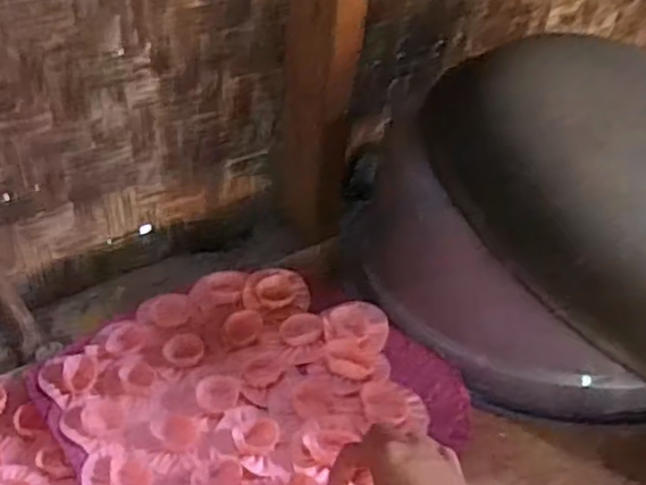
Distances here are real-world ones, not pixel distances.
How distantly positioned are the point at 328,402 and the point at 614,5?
0.886 meters

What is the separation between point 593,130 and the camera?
0.655m

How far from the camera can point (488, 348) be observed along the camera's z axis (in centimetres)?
71.1

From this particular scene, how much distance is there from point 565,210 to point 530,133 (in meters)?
0.084

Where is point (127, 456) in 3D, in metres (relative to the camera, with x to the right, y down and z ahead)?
(-0.176, 0.192, 0.638)

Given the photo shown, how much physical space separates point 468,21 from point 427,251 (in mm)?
459

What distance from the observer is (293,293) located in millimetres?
802

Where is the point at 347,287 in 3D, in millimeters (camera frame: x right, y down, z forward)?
(23, 51, 836)

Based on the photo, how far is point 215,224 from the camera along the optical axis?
0.997 m

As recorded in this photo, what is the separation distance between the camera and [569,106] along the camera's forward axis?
0.685 meters

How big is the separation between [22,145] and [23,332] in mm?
213

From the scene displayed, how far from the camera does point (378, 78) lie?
3.445ft

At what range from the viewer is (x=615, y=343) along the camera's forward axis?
0.587m

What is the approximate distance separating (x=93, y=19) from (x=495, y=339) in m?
0.513

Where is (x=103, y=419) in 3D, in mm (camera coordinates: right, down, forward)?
(-206, 166, 664)

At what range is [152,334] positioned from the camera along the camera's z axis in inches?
29.63

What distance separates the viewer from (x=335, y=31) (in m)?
0.831

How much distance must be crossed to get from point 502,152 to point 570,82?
0.399 feet
